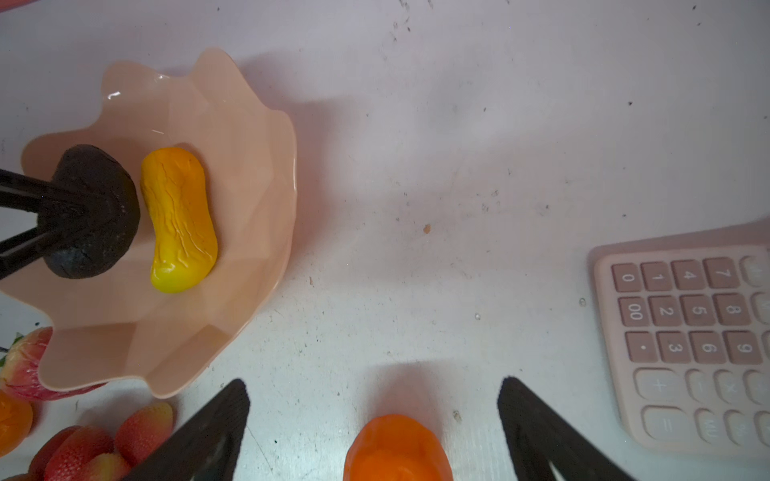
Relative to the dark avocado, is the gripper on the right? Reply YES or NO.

YES

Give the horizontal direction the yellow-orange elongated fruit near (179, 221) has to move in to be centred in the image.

Right

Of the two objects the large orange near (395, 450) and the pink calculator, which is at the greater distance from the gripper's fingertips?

The pink calculator

